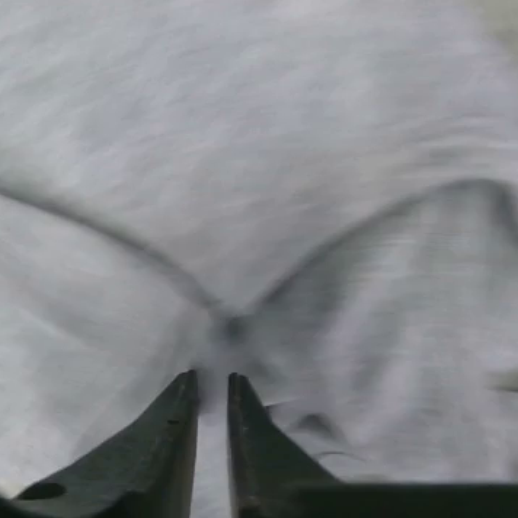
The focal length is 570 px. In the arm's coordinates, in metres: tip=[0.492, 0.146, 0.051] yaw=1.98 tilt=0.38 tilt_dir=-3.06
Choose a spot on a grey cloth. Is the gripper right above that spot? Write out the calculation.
Grey cloth: pixel (47, 192)
Going straight down, the gripper lands at: (203, 340)
Offset right in the picture ≈ -0.039 m
Offset up in the picture ≈ 0.045 m
Picture right, in the arm's axes = (cos(yaw), sin(yaw)) = (cos(1.98), sin(1.98)) = (-0.398, 0.917)
Picture up, in the arm's axes = (-sin(yaw), cos(yaw)) = (-0.917, -0.398)
Move = offset right × picture right + offset up × picture up = -0.039 × (-0.398, 0.917) + 0.045 × (-0.917, -0.398) = (-0.026, -0.054) m
Target = tip + move = (0.492, 0.146) + (-0.026, -0.054) = (0.466, 0.092) m
Distance to move = √((-0.026)² + (-0.054)²) = 0.060 m
Lined up (within 0.02 m)? 0.060 ≥ 0.02, so no
